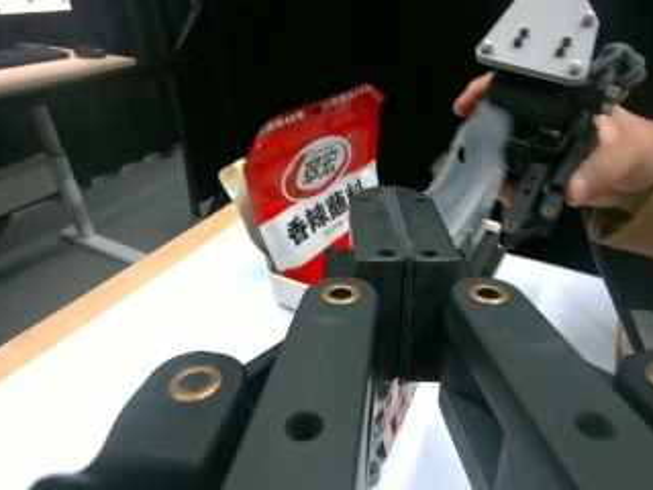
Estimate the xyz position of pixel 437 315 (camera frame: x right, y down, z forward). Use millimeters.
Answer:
(23, 14, 88)

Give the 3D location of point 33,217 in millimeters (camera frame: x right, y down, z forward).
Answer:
(-1343, -126, 2130)

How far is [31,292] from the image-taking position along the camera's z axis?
1.644 meters

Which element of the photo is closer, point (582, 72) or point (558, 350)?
point (558, 350)

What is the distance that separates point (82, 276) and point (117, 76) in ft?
2.717

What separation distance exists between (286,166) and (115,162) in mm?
2344

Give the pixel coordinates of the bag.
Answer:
[386,407]

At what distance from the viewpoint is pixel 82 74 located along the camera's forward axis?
1.180 meters

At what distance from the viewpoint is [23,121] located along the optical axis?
6.633ft

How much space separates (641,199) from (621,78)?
0.303 feet

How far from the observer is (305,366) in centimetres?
6.1

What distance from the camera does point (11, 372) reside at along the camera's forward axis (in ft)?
1.464

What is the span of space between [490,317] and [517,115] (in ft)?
0.714

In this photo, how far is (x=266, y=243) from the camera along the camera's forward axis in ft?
1.433

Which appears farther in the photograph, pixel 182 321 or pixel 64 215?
pixel 64 215

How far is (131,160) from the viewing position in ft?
8.299

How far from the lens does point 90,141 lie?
7.586 ft

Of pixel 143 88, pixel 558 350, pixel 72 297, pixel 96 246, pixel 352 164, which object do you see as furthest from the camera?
pixel 143 88
